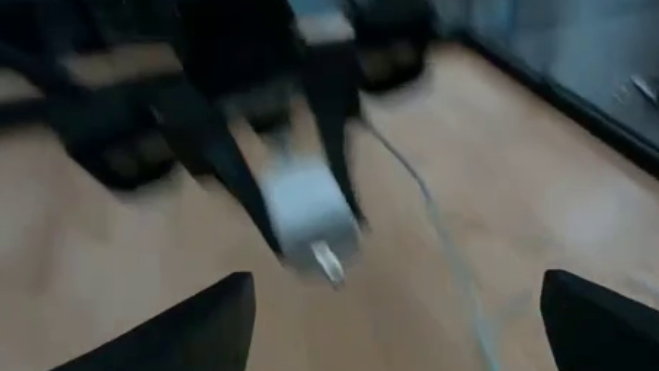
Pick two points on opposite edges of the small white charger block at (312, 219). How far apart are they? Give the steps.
True size ≈ 3.2 cm
Endpoints: (275, 232), (349, 208)
Size in the image = √((349 - 275)² + (232 - 208)²) = 78 px
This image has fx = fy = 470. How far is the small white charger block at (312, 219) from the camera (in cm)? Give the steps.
Distance from the camera = focal length × true size / size in the image = 470 × 3.2 / 78 = 19.3 cm
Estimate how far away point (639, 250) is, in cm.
36.4
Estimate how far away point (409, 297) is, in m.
0.343
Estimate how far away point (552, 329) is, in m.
0.099
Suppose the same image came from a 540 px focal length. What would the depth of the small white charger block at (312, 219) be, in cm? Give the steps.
Distance from the camera = focal length × true size / size in the image = 540 × 3.2 / 78 = 22.2 cm
